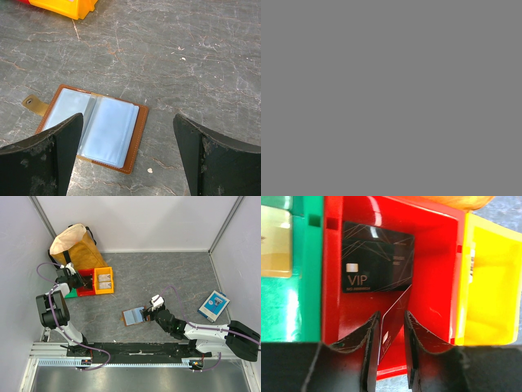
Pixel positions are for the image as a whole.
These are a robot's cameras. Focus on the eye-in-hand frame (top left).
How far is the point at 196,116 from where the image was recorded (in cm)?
25.2

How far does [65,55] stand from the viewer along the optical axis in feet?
1.018

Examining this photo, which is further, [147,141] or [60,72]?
[60,72]

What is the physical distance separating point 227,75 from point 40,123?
12.79 inches

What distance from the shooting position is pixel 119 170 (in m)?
0.222

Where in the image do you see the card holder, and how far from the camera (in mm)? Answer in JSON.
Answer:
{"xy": [140, 122], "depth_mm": 245}

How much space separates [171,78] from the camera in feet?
0.925

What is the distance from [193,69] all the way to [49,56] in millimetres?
274

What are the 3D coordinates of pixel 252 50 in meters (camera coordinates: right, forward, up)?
(0.232, 0.299, 0.090)

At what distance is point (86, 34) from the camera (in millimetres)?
331

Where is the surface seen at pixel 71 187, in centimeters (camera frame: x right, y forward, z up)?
(-8.1, 21.9, -12.3)

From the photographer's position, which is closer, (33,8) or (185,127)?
(185,127)

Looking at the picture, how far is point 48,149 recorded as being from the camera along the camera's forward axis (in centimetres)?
8.7

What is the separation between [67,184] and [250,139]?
10.07 inches

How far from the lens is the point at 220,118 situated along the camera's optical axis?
0.819ft

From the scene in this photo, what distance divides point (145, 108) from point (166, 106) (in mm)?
35

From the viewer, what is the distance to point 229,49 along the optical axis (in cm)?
30.2

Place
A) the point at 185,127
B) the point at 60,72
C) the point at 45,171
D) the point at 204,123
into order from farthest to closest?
1. the point at 60,72
2. the point at 204,123
3. the point at 185,127
4. the point at 45,171
